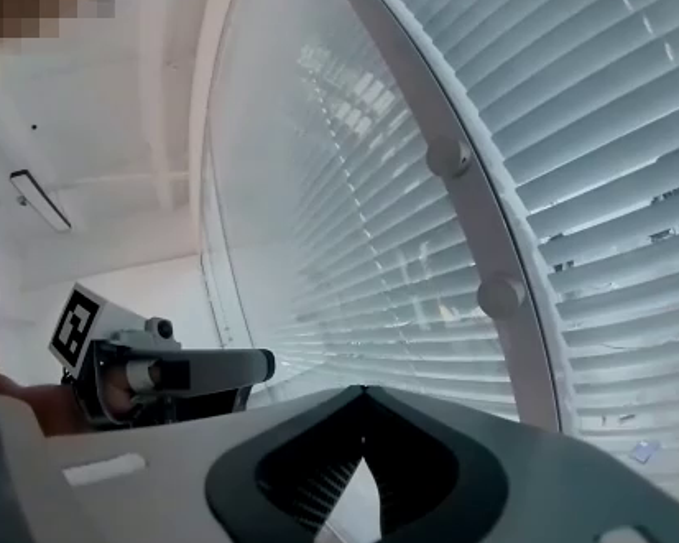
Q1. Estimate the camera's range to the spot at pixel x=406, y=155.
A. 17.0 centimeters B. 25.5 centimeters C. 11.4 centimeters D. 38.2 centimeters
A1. B

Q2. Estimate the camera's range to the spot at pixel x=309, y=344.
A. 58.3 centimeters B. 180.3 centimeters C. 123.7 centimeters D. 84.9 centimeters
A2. A

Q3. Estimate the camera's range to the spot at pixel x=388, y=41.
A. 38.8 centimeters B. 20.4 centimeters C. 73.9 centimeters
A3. B

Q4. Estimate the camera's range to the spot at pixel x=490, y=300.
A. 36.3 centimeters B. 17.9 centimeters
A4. B

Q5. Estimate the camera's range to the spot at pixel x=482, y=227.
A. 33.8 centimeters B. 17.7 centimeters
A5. B

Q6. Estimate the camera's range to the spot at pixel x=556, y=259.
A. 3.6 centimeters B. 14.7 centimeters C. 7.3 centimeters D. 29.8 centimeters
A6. B

